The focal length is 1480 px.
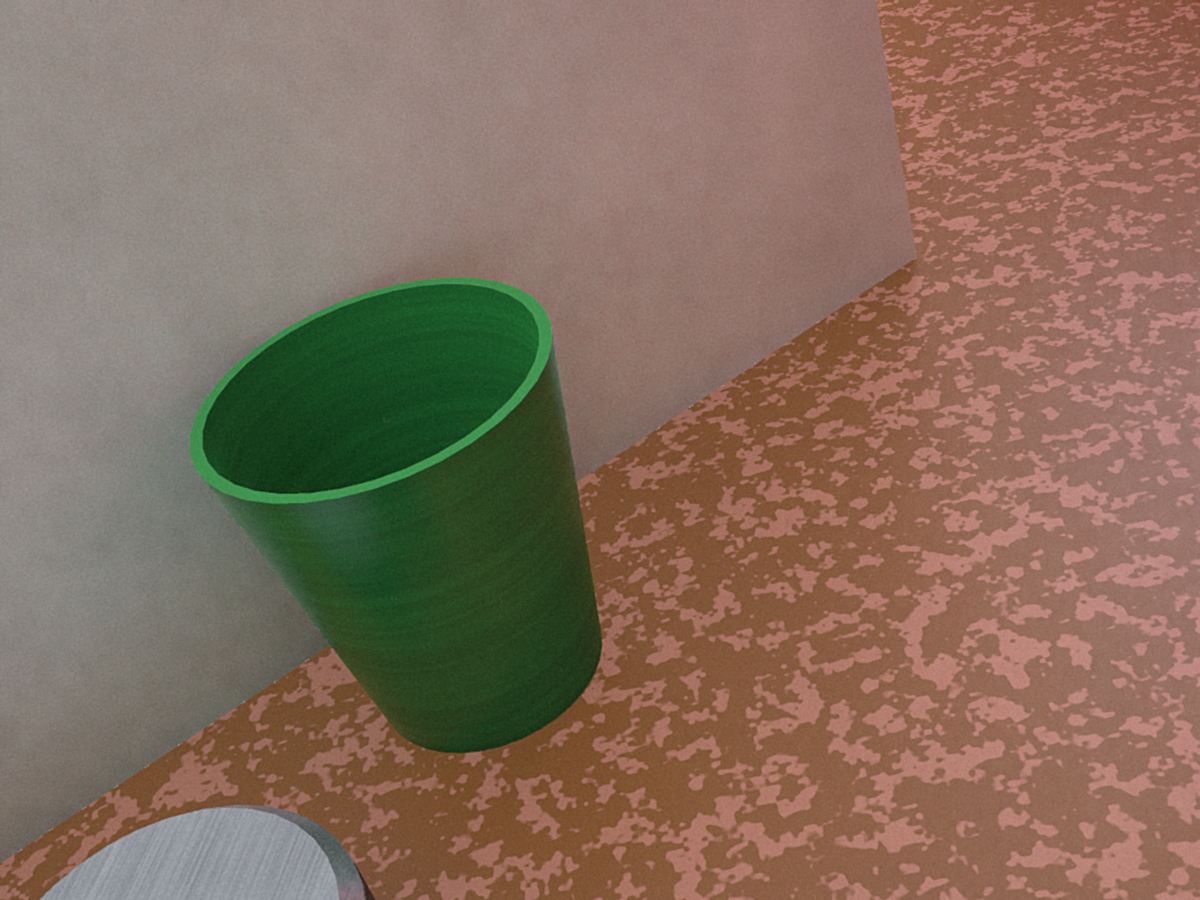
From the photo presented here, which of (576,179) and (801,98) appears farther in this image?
(801,98)

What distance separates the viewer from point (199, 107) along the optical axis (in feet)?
1.10

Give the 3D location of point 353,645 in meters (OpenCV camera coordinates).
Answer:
(-0.057, 0.045, 0.340)

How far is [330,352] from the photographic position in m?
0.37

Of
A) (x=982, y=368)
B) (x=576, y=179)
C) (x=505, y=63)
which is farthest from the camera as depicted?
(x=982, y=368)

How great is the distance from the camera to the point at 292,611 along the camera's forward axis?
39.9 cm

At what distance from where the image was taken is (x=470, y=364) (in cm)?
37.1

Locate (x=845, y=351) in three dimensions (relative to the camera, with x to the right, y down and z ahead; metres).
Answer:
(0.076, -0.031, 0.458)

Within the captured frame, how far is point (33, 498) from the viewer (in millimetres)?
345

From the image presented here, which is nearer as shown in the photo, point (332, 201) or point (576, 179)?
point (332, 201)

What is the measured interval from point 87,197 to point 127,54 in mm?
33

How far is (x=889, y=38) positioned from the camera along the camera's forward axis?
638 millimetres

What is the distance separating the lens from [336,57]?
34.9cm

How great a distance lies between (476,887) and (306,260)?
0.15m

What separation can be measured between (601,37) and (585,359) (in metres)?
0.09

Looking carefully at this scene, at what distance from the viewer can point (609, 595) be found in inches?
15.58

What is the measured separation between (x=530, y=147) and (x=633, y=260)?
5.0 cm

